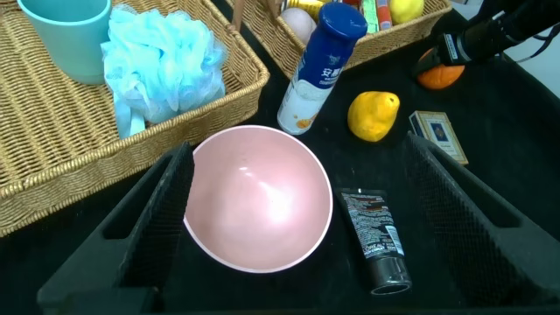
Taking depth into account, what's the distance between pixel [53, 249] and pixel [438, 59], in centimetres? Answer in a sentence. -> The vector from pixel [53, 249] to pixel [438, 59] has a length of 57.2 cm.
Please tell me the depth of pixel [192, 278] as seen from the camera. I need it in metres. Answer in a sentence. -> Pixel [192, 278] sits 0.283 m from the camera.
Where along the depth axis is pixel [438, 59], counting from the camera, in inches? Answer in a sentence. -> Pixel [438, 59] lies at roughly 18.0 in from the camera.
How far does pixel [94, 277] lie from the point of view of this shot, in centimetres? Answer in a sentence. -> In camera coordinates, pixel [94, 277] has a depth of 6.1 cm.
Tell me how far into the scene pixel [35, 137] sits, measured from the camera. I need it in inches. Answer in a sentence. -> The range from the camera to pixel [35, 137] is 12.0 in.
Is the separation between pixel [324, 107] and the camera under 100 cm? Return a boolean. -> True
